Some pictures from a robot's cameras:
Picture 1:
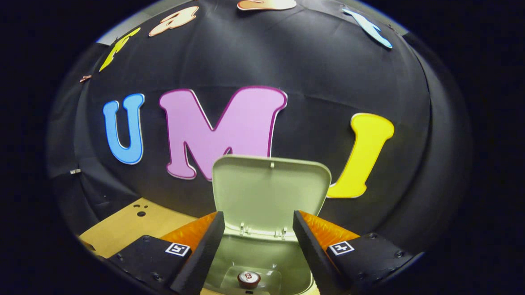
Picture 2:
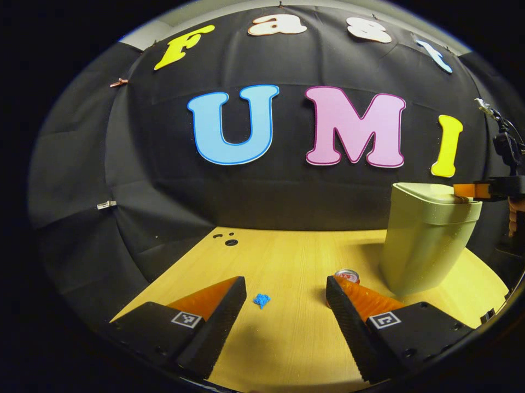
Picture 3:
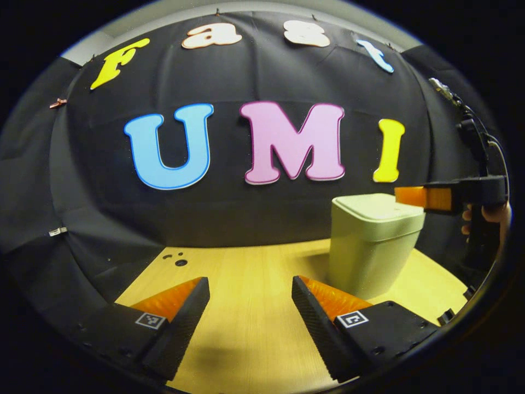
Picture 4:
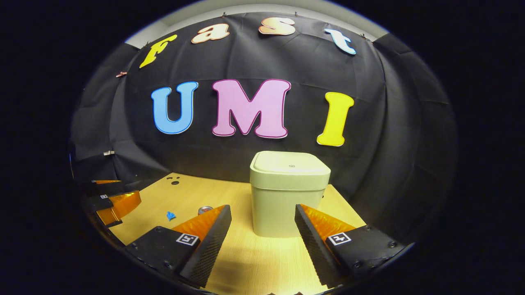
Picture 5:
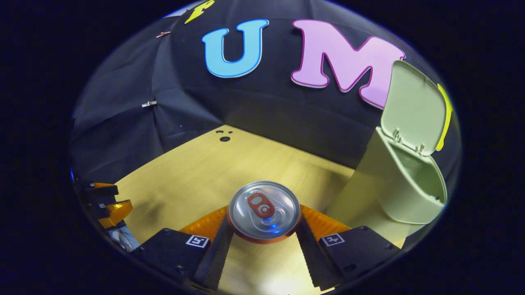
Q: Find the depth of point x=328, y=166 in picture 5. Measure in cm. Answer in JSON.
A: {"result_cm": 48.7}
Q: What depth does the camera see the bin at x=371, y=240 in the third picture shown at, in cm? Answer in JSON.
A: {"result_cm": 26.3}
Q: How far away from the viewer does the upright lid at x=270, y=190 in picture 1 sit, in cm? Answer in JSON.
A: {"result_cm": 21.5}
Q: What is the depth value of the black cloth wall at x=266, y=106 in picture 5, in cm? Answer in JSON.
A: {"result_cm": 49.8}
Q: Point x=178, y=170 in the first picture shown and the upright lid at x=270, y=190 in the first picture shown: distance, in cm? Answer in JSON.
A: {"result_cm": 33.7}
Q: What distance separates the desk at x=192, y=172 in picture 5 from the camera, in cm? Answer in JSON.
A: {"result_cm": 44.6}
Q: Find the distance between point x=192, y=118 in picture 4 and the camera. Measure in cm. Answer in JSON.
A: {"result_cm": 57.5}
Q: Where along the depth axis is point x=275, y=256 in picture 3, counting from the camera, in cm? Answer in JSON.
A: {"result_cm": 65.2}
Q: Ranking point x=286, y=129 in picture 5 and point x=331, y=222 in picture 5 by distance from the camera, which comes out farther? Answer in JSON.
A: {"result": "point x=286, y=129 in picture 5"}
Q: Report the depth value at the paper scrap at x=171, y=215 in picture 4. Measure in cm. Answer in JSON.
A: {"result_cm": 39.1}
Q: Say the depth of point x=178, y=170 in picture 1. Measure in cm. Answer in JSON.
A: {"result_cm": 40.0}
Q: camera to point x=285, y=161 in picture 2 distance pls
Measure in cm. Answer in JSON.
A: {"result_cm": 56.9}
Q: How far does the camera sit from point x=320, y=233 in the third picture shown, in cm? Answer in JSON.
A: {"result_cm": 69.3}
